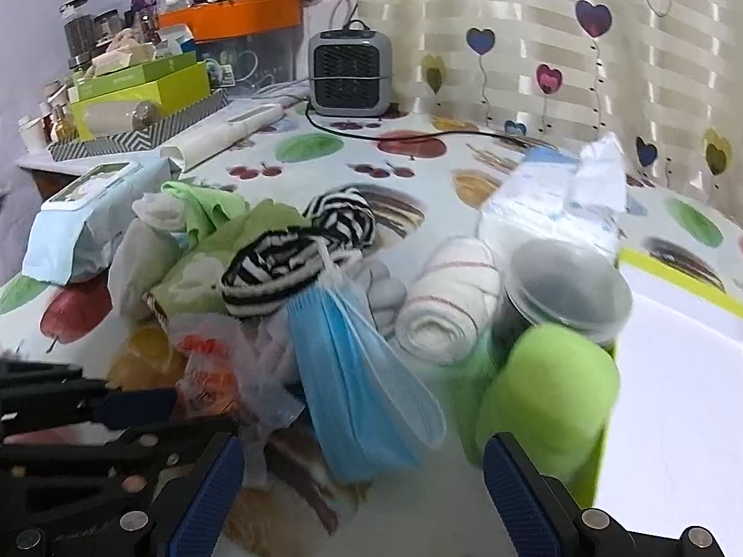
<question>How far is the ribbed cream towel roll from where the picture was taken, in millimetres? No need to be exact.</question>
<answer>191 mm</answer>
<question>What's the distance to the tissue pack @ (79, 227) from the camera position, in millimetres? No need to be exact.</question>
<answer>247 mm</answer>
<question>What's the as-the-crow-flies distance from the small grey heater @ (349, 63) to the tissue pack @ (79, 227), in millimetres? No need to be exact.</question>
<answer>411 mm</answer>
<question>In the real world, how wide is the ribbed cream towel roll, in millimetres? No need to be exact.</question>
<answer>43 mm</answer>
